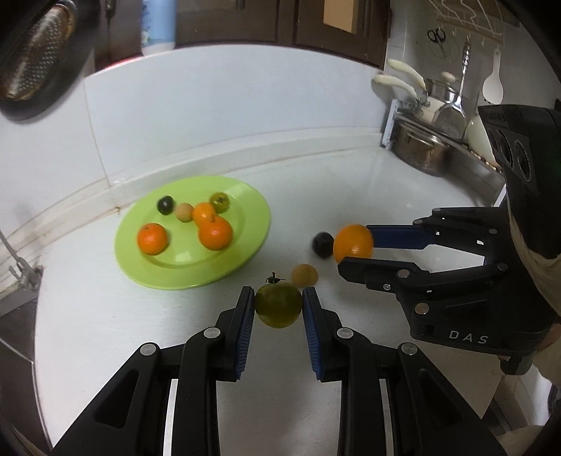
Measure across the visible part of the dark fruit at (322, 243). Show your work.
Real size ≈ 3.2 cm
Edges: (321, 258), (323, 231)
Apparent size = √((323 - 321)² + (258 - 231)²) = 27 px
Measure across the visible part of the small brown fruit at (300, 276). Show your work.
Real size ≈ 2.8 cm
Edges: (291, 276), (318, 276)
Apparent size = 318 - 291 = 27 px
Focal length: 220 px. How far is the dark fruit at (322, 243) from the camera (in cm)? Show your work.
Distance = focal length × real size / apparent size = 220 × 3.2 / 27 = 26.1 cm
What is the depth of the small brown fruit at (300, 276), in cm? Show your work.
Distance = focal length × real size / apparent size = 220 × 2.8 / 27 = 22.8 cm
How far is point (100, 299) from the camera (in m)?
0.187
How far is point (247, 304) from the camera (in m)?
0.105
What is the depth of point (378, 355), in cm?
6.8
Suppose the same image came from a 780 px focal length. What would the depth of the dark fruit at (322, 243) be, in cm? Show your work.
Distance = focal length × real size / apparent size = 780 × 3.2 / 27 = 92.4 cm
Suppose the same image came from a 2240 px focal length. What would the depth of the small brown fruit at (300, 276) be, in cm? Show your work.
Distance = focal length × real size / apparent size = 2240 × 2.8 / 27 = 232.3 cm
